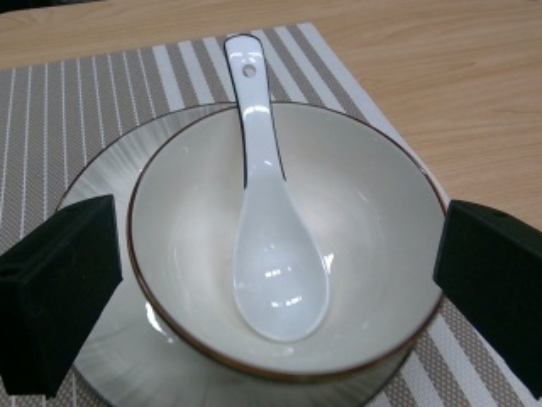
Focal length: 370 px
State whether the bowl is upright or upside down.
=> The bowl is upright.
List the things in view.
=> Spoon, bowl, plate, placemat, table, gripper jaws
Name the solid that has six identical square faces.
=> A cube
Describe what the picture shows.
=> A white spoon rests in a pale, brown-rimmed bowl on a plate, set on a striped placemat on a wooden table, with two dark gripper jaws at the sides.
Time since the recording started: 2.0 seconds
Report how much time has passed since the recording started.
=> 2.0 seconds have passed since the recording started.
Measure the white bowl seen at (x=359, y=211) to the striped placemat seen at (x=27, y=109), straight line.
=> About 9.9in apart.
the plate seen at (x=107, y=356) vs the striped placemat seen at (x=27, y=109), which is further away
=> Probably the striped placemat.
